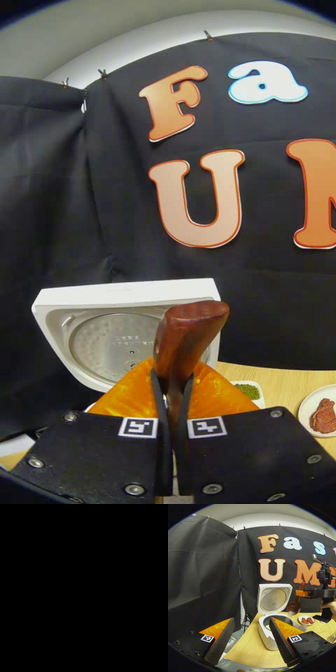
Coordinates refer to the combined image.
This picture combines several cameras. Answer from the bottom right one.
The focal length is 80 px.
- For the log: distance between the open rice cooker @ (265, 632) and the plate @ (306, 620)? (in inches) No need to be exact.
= 19
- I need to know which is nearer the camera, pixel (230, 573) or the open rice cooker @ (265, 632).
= open rice cooker @ (265, 632)
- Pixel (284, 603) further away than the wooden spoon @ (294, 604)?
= Yes
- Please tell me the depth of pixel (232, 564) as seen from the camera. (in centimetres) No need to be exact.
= 85
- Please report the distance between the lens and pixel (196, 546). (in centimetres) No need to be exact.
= 36
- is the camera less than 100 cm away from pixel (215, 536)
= Yes
